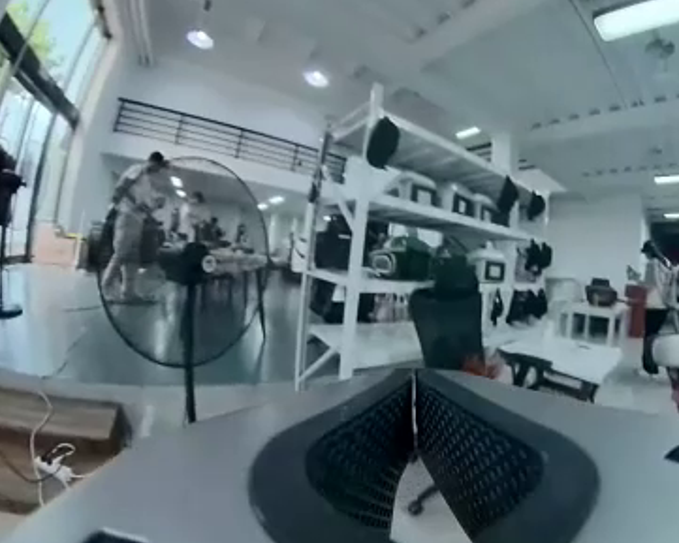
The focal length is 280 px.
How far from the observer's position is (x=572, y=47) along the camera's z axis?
126.8cm

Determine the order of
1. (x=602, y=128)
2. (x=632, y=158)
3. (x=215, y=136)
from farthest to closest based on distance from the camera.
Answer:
(x=215, y=136) → (x=632, y=158) → (x=602, y=128)

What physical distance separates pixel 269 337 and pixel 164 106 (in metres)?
6.424

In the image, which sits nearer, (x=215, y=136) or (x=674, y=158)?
(x=674, y=158)

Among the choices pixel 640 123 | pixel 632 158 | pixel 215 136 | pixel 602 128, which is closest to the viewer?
pixel 640 123

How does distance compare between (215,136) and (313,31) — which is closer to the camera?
(313,31)

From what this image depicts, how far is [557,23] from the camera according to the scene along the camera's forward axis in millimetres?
1122

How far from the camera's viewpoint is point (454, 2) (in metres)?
1.302

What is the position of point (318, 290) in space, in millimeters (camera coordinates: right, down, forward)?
(-168, 153, 2359)

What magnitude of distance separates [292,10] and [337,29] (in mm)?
341

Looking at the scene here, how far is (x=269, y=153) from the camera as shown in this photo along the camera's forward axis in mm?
7174

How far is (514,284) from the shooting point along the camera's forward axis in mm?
1935

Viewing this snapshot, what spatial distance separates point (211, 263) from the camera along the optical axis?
43.92 inches

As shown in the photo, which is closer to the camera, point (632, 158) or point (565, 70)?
point (565, 70)

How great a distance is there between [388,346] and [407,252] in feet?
1.800

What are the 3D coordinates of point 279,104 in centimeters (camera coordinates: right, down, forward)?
(-180.6, -441.8, 701.1)

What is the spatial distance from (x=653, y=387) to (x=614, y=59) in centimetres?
318.9

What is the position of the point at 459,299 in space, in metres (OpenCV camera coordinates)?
(0.651, 0.170, 1.475)

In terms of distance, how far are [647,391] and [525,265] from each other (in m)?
1.932

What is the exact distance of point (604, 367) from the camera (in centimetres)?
110.8

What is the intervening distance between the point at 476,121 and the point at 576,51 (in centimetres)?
117.1

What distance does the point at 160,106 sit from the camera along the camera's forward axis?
18.989ft

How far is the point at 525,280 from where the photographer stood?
203.0 cm
